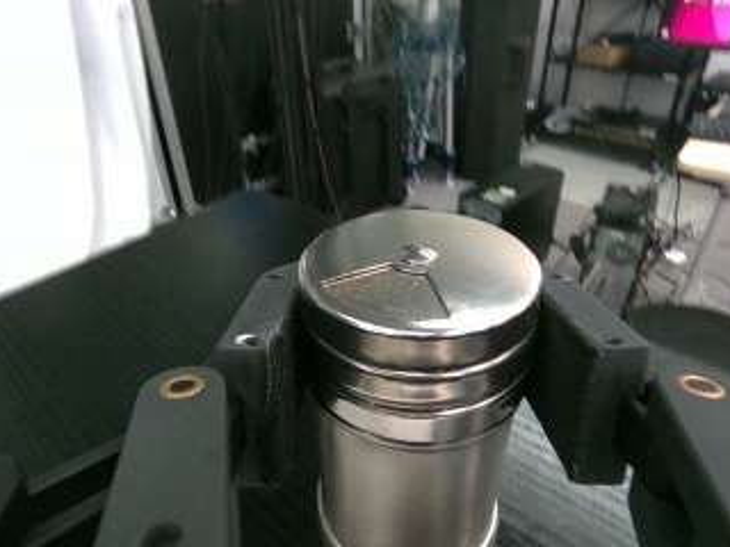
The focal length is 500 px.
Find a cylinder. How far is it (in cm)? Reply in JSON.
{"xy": [391, 415], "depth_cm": 6.9}
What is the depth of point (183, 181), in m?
1.890
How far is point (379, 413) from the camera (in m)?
0.070
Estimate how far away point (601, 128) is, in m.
2.625
